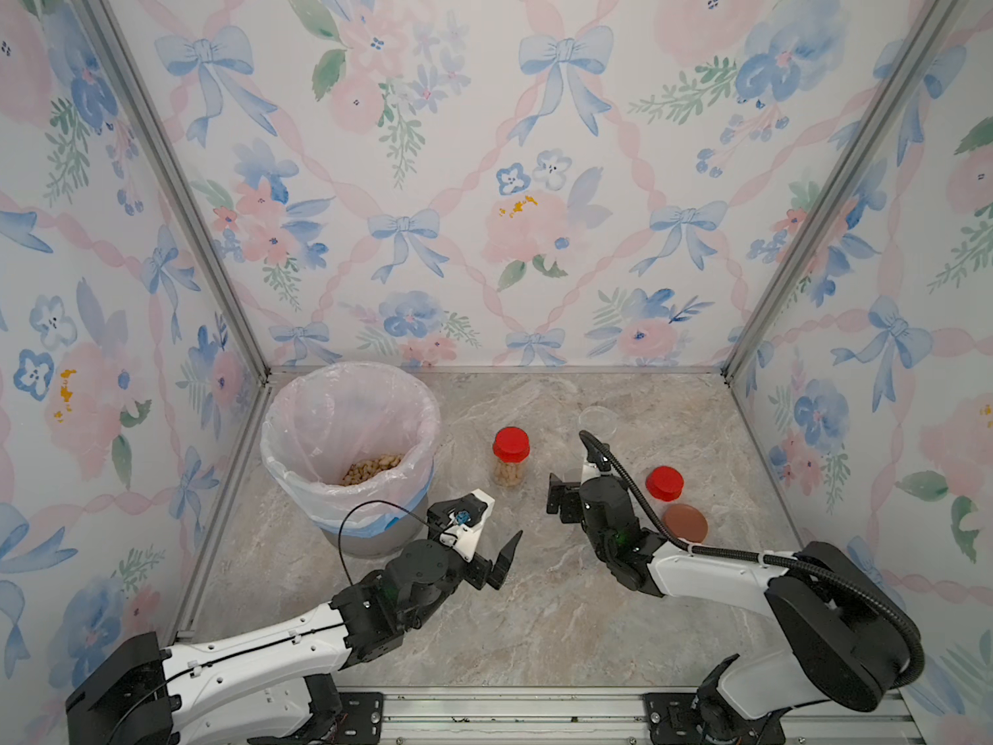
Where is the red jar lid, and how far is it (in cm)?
(665, 483), 101.3 cm
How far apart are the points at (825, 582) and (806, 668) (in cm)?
9.0
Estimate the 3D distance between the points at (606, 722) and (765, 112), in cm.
103.0
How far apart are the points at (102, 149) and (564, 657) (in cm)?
107.0
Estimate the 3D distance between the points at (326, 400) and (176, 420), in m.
0.295
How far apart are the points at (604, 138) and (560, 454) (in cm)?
61.0
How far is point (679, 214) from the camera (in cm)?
96.5
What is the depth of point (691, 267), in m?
1.048
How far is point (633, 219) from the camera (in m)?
0.967
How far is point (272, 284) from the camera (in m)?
1.083
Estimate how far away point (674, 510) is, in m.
0.986
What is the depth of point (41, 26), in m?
0.626
